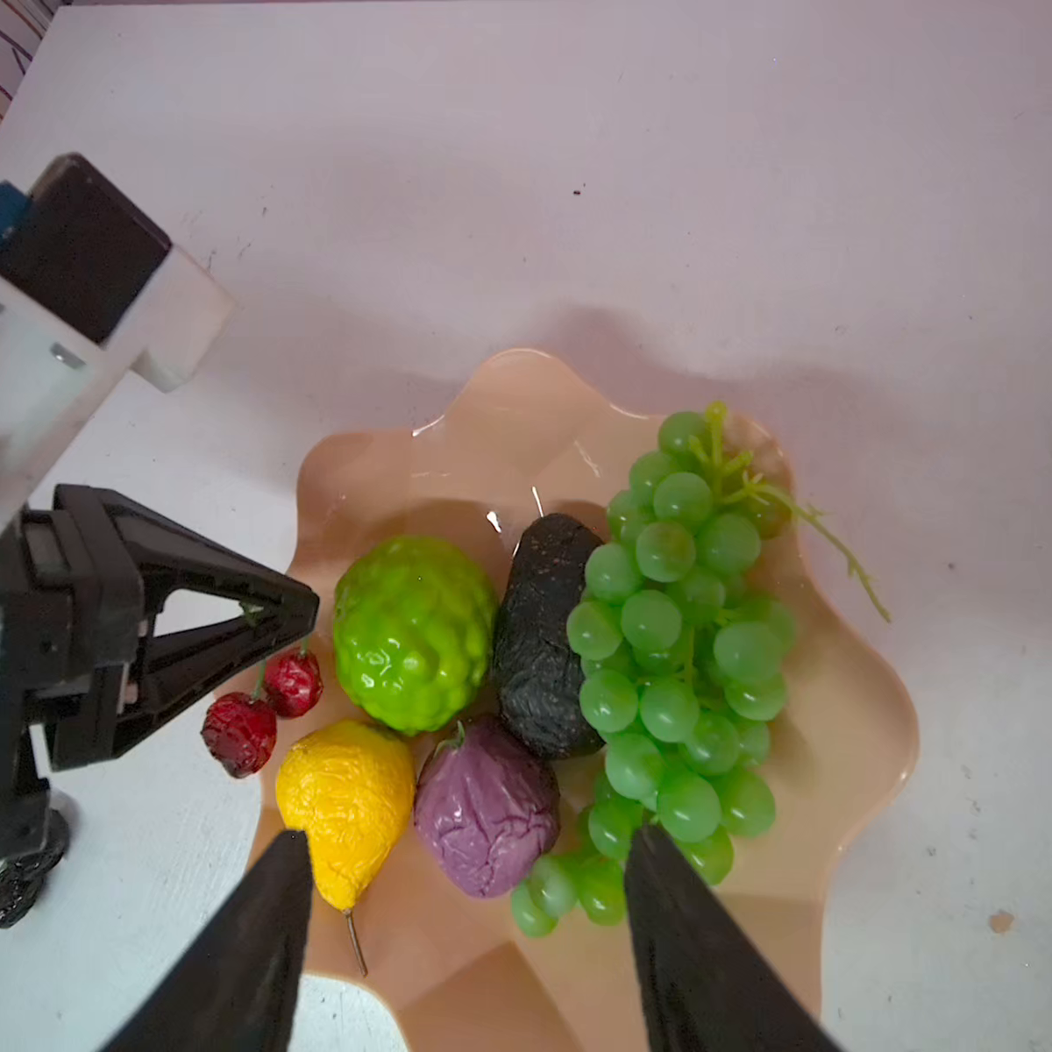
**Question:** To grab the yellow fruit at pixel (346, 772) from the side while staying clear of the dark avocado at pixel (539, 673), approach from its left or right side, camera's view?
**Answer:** Left

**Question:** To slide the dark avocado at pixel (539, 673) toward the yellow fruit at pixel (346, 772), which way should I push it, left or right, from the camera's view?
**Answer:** Left

